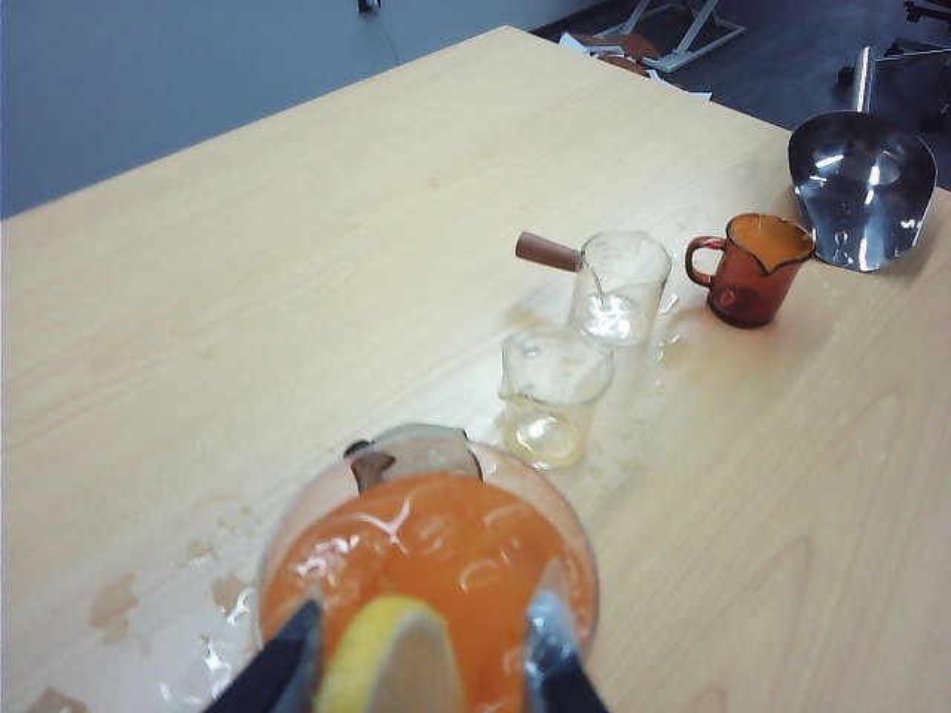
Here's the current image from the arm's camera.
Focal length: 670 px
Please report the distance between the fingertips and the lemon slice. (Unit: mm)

about 8 millimetres

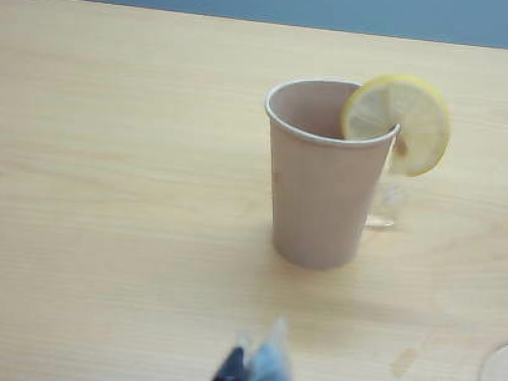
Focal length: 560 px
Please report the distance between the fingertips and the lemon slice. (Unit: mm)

about 217 millimetres

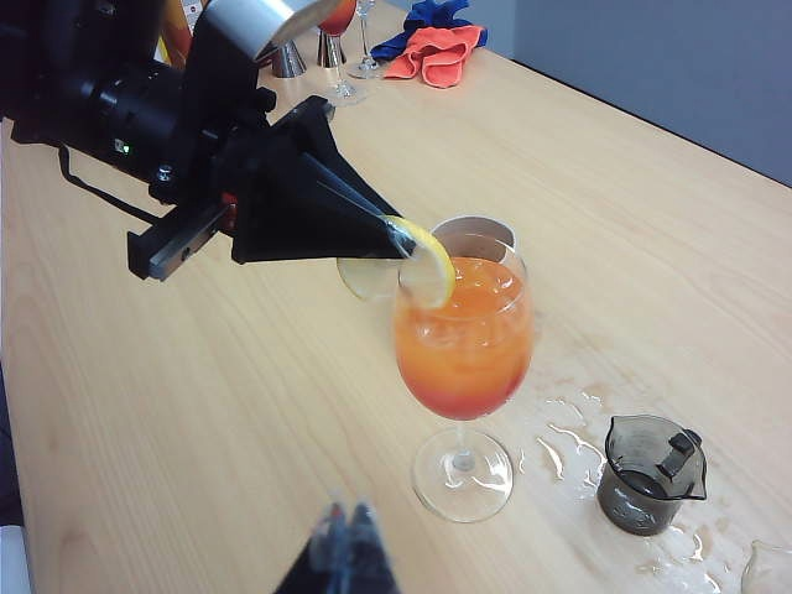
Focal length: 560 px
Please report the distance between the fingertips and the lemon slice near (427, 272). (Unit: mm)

about 191 millimetres

